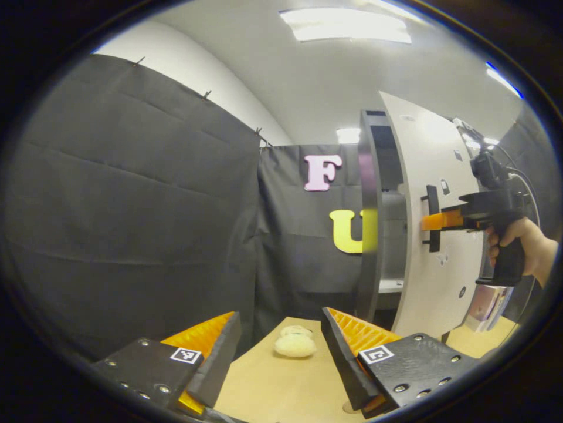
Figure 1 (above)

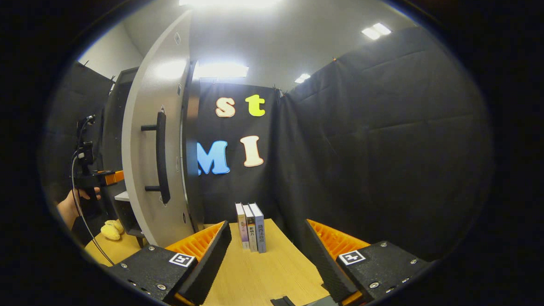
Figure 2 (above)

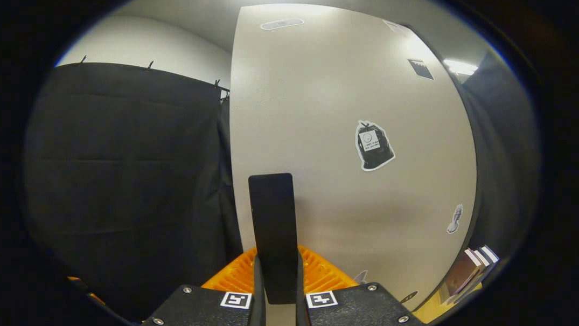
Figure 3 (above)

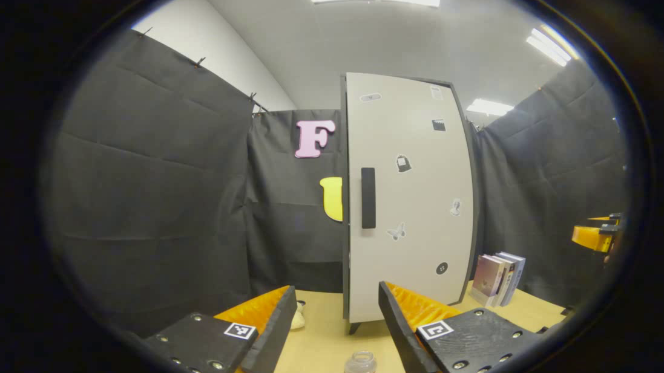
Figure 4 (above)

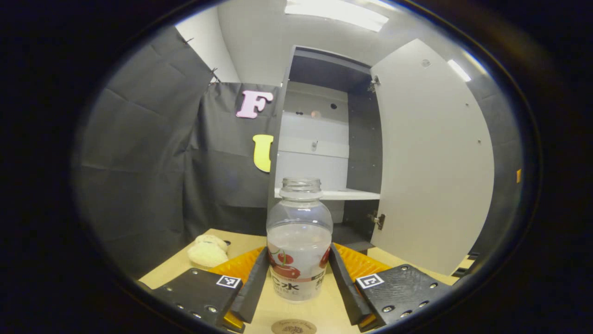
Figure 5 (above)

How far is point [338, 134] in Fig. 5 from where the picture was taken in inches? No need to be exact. 27 inches
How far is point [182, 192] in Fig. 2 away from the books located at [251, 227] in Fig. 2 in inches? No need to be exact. 12 inches
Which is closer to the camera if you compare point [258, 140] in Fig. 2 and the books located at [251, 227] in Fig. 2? The books located at [251, 227] in Fig. 2
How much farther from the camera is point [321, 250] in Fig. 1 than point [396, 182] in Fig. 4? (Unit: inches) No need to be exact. 25 inches
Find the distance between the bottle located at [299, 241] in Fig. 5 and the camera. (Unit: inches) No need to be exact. 4 inches
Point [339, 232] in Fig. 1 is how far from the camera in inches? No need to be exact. 43 inches
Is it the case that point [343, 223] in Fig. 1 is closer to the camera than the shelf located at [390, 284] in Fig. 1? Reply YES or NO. NO
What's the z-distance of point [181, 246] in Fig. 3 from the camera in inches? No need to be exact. 29 inches
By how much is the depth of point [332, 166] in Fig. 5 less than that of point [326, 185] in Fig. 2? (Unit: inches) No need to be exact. 7 inches
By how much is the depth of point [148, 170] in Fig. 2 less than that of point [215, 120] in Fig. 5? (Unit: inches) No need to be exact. 31 inches
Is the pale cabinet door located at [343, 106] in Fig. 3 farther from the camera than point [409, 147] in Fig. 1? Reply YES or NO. NO
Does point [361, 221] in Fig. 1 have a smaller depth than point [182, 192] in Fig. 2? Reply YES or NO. NO
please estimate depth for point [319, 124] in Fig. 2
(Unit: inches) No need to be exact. 37 inches
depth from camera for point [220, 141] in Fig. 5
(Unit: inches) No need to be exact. 37 inches
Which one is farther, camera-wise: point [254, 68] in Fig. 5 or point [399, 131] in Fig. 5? Point [254, 68] in Fig. 5
